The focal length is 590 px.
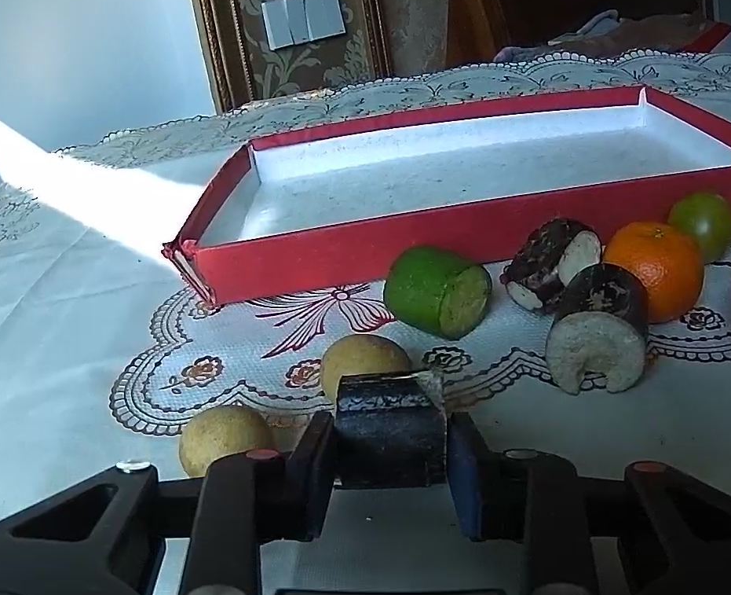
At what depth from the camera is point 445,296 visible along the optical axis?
212 mm

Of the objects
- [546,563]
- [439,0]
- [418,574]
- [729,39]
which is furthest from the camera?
[729,39]

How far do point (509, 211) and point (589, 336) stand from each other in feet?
0.289

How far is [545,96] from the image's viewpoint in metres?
0.407

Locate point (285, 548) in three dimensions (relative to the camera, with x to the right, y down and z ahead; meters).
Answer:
(-0.022, 0.068, 0.150)

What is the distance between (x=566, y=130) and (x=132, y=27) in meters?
0.744

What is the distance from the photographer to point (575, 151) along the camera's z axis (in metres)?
0.382

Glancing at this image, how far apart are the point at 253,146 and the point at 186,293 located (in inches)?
6.31

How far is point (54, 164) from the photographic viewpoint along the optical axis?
0.687 m

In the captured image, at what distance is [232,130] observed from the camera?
62.5cm

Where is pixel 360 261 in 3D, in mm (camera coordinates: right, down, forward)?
(-2, -16, 259)

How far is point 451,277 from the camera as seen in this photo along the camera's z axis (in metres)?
0.213

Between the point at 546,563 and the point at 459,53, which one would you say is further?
the point at 459,53

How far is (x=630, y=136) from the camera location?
1.294 ft

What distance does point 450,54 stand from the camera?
1.296 m

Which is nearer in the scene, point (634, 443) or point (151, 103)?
point (634, 443)

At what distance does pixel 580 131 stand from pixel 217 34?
27.11 inches

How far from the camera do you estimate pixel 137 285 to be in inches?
12.20

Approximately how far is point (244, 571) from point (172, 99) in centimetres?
97.2

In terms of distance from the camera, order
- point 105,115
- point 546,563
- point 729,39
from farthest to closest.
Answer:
point 729,39 → point 105,115 → point 546,563

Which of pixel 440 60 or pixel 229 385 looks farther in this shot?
pixel 440 60

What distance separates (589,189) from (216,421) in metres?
0.182

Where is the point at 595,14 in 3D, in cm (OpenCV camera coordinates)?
(68.8, -85.2, 152.8)
